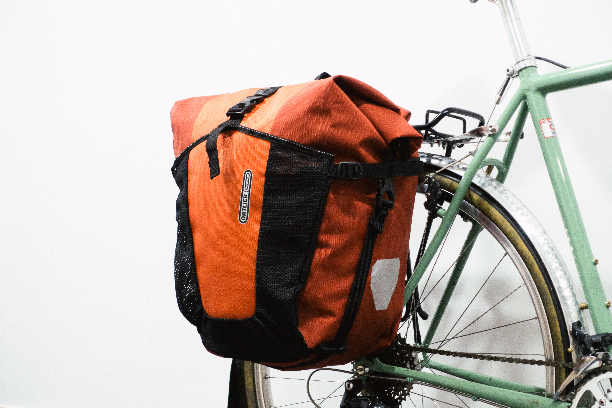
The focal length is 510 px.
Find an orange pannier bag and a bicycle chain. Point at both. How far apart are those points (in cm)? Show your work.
Orange pannier bag: at (293, 221), depth ≈ 73.7 cm
Bicycle chain: at (488, 357), depth ≈ 81.4 cm
Difference in the image plane ≈ 38.1 cm
Depth difference = 81.4 - 73.7 = 7.7 cm
Distance = √(difference in the image plane² + depth difference²) = √(38.1² + 7.7²) = 38.9 cm
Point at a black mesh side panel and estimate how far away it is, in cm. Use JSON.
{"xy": [279, 262], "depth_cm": 74.5}
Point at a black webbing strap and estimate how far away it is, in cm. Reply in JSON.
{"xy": [361, 268], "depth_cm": 75.8}
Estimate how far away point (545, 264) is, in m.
0.750
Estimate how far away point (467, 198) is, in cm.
86.1
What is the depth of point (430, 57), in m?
1.162
